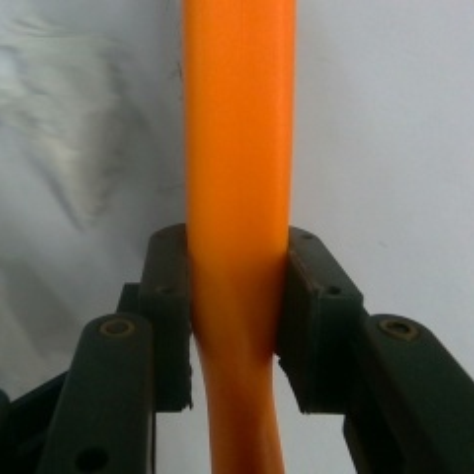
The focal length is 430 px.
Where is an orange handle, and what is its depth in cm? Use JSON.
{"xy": [237, 30], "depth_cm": 7.8}
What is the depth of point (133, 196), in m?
0.15
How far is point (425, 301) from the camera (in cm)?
18.4
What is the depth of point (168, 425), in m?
0.15
